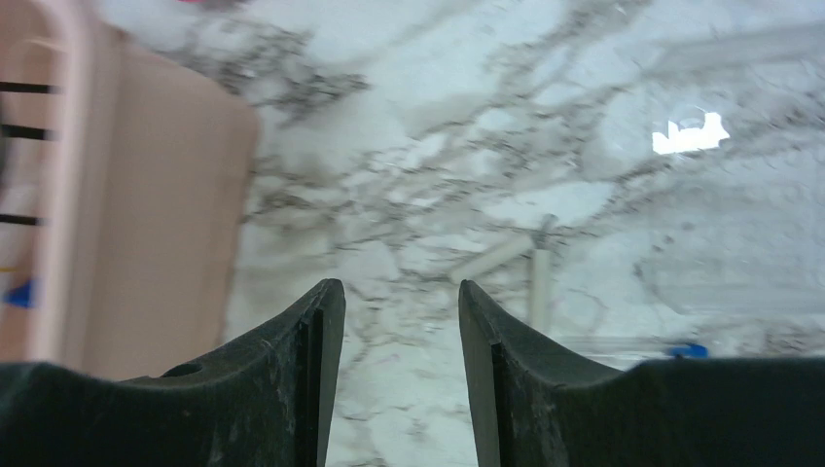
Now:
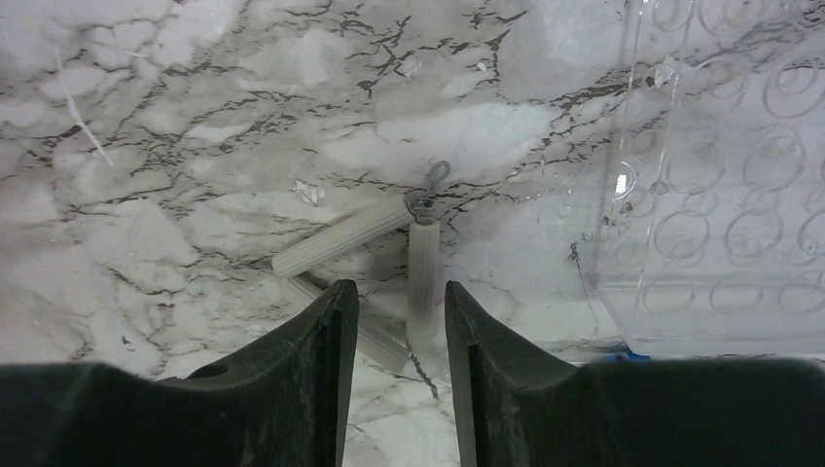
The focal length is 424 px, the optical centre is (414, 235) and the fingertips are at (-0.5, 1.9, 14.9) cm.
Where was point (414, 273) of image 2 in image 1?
[536, 285]
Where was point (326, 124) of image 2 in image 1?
[485, 195]
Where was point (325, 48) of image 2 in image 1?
[487, 157]
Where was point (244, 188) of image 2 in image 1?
[436, 232]
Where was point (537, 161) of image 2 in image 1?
[608, 213]
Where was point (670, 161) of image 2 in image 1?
[691, 211]
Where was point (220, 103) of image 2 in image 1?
[429, 186]
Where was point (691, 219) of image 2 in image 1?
[712, 246]
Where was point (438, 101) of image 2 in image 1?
[547, 181]
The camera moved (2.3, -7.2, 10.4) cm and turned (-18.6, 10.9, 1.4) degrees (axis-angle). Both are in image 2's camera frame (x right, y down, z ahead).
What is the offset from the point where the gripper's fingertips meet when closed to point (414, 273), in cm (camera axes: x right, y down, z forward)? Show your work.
Same point in image 1: (536, 285)
Lens distortion: small
With the camera's turn undone = (536, 285) rotated by (18.6, -10.9, -1.4) degrees = (452, 144)
Disparity in y = 144 - 273 = -129 px
Pixels from centre = 144 - 235 = -91 px
Depth = (focal length * move down - pixels from centre * move ahead) / disparity = (424 * (-7.2) - (-91) * 10.4) / (-129) = (-3052.8 - (-946.4)) / (-129) = -2106.4 / (-129) = 16.3 cm
Right of the camera = (x - centre x) * depth / focal length = (414 - 414) * 16.3 / 424 = 0.0 cm
Down from the camera = (y - centre y) * depth / focal length = (273 - 235) * 16.3 / 424 = 1.5 cm
From the fingertips = (right, down, depth) - fingertips = (0.0, 1.5, 16.3) - (-0.5, 1.9, 14.9) = (0.5, -0.4, 1.4) cm
Would closing now pinch that exact spot? maybe
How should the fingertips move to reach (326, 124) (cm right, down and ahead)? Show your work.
Same point in image 1: (485, 195)
Lens distortion: small
With the camera's turn undone = (485, 195) rotated by (18.6, -10.9, -1.4) degrees = (403, 47)
Disparity in x = 403 - 326 = 77 px
Pixels from centre = 403 - 414 = -11 px
Depth = (focal length * move right - pixels from centre * move ahead) / disparity = (424 * 2.3 - (-11) * 10.4) / 77 = (975.2 - (-114.4)) / 77 = 1089.6 / 77 = 14.2 cm
Right of the camera = (x - centre x) * depth / focal length = (326 - 414) * 14.2 / 424 = -2.9 cm
Down from the camera = (y - centre y) * depth / focal length = (124 - 235) * 14.2 / 424 = -3.7 cm
From the fingertips = (right, down, depth) - fingertips = (-2.9, -3.7, 14.2) - (-0.5, 1.9, 14.9) = (-2.4, -5.6, -0.7) cm
Would closing now pinch that exact spot? no
